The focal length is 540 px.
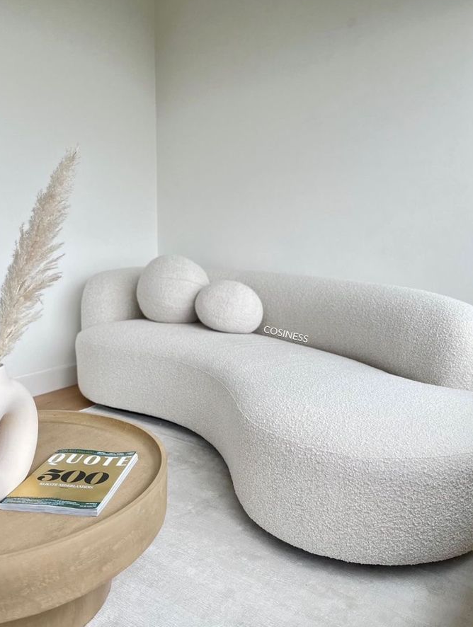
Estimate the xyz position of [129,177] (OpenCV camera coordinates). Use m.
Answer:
(-0.68, -0.87, 3.46)

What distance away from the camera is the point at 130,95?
341cm

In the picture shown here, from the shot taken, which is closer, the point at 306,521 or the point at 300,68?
the point at 306,521

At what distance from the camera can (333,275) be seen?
115 inches

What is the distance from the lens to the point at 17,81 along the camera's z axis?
274 cm

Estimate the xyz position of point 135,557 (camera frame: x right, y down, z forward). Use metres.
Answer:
(-0.21, 0.50, 1.11)

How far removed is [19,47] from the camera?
108 inches

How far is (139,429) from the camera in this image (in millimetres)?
1511

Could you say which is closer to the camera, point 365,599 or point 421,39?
point 365,599

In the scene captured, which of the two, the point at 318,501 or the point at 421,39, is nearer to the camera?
the point at 318,501

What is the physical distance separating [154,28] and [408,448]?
321 centimetres

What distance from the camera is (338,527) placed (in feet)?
4.81

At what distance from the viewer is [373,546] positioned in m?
1.45

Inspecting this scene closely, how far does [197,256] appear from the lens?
3518mm

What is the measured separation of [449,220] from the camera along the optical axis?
8.14 ft

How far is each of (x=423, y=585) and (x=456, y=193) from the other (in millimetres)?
1687

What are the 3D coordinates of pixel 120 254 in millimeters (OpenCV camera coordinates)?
(-732, -373, 3435)

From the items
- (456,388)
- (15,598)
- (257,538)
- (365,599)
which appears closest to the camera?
(15,598)

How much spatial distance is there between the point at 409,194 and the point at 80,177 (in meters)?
1.81

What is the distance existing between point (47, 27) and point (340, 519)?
2.79m

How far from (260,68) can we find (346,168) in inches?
32.9

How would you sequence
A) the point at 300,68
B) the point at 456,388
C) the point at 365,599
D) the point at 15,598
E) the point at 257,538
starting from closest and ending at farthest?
the point at 15,598, the point at 365,599, the point at 257,538, the point at 456,388, the point at 300,68

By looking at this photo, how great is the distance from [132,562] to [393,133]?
2258mm
